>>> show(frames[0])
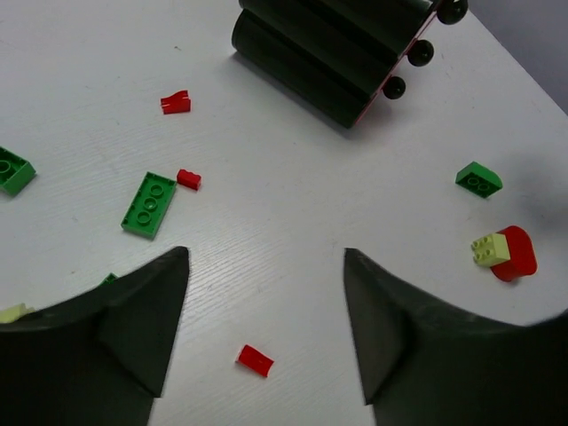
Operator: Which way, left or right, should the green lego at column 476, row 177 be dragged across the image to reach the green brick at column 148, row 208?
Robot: left
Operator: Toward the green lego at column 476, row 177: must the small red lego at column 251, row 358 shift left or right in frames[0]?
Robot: right
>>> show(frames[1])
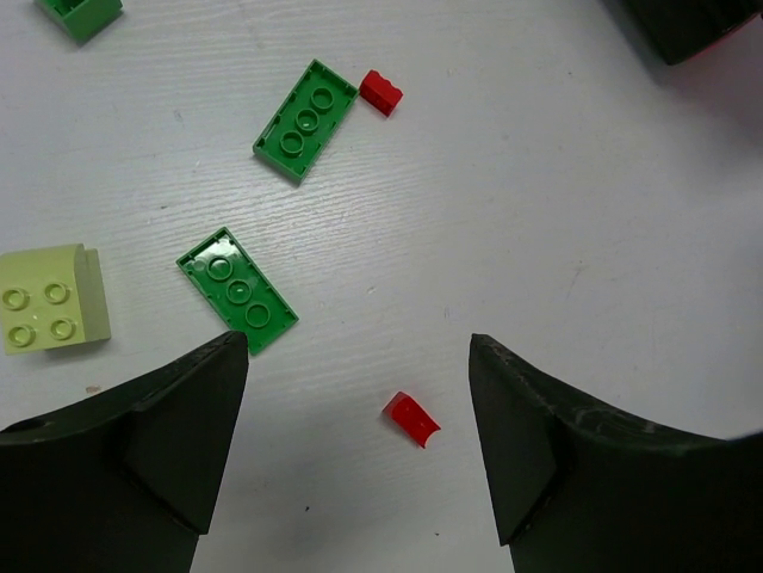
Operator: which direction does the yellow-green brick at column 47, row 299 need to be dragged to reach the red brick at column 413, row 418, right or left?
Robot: right
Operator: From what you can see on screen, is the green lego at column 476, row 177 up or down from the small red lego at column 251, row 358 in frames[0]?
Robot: up
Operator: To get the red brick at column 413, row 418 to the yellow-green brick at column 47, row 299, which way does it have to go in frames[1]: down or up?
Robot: up
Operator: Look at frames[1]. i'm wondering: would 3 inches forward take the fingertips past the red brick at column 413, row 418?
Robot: yes
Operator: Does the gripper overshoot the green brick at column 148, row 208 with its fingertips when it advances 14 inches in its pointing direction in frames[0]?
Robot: yes
